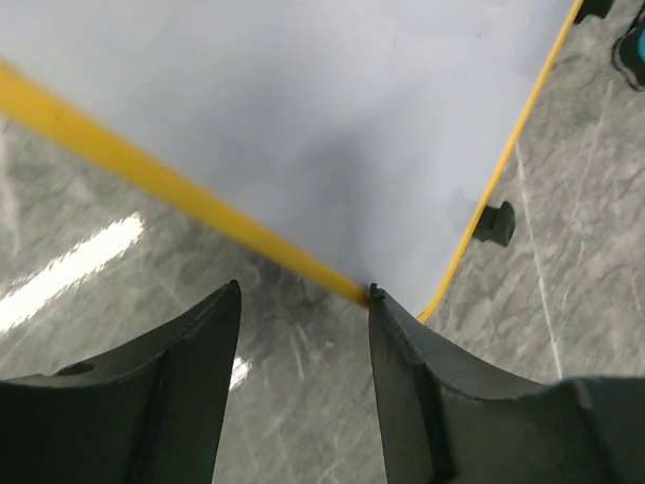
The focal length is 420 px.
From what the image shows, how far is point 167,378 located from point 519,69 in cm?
21.9

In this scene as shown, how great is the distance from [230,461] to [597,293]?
247 millimetres

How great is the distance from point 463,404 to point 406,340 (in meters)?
0.040

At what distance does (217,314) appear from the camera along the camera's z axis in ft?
0.394

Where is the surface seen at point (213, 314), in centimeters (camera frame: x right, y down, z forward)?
(-3.0, 2.0, 11.6)

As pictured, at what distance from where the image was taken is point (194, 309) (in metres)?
0.120

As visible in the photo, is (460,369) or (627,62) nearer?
(460,369)

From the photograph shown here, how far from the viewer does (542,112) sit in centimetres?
25.2

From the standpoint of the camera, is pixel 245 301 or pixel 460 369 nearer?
pixel 460 369

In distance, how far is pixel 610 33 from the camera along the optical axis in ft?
0.876

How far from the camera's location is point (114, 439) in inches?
2.39

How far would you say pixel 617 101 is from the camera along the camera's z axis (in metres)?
0.271

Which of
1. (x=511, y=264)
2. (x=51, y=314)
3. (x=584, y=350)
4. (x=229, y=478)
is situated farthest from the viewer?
(x=584, y=350)

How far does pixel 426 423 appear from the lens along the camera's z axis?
71mm

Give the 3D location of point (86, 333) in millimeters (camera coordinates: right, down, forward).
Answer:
(-103, 40, 180)

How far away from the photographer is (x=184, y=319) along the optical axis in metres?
0.109

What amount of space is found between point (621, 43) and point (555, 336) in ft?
0.628

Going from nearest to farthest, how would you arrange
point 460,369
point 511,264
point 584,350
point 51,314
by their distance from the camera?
point 460,369
point 51,314
point 511,264
point 584,350

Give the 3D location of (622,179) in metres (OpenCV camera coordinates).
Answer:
(0.198, -0.042, 0.274)

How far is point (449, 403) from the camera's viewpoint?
2.37 inches

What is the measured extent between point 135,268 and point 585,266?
0.266 m

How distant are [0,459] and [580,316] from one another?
30.2 centimetres

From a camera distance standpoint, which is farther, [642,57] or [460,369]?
[642,57]
